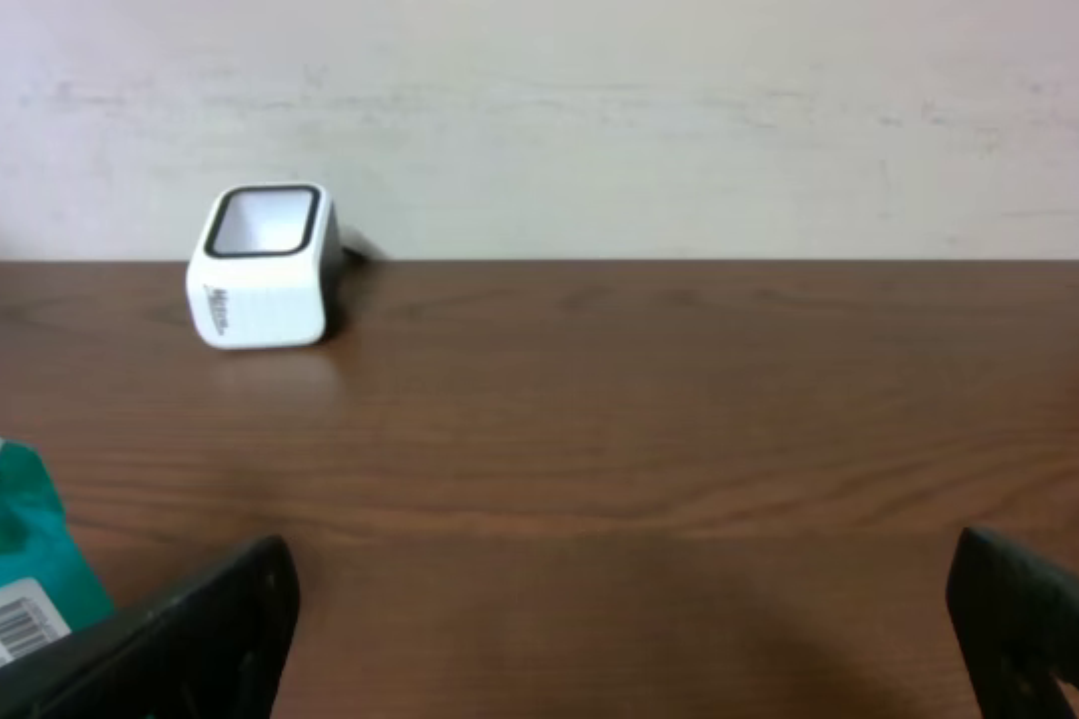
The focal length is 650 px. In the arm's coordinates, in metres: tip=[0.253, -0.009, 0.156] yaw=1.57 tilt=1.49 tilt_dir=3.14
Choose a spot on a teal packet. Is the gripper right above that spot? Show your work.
Teal packet: pixel (42, 598)
Going straight down, the gripper lands: below the image
Offset right in the image ≈ -0.164 m
Offset up in the image ≈ 0.060 m
Image right, in the arm's axes = (cos(yaw), sin(yaw)) = (cos(1.57), sin(1.57)) = (0.001, 1.000)
Image up, in the arm's axes = (-sin(yaw), cos(yaw)) = (-1.000, 0.001)
Move = offset right × image right + offset up × image up = -0.164 × (0.001, 1.000) + 0.060 × (-1.000, 0.001) = (-0.060, -0.164) m
New position = tip + move = (0.253, -0.009) + (-0.060, -0.164) = (0.193, -0.173) m
Length of the move = √((-0.060)² + (-0.164)²) = 0.175 m
Lined up (within 0.02 m)? 0.175 ≥ 0.02, so no
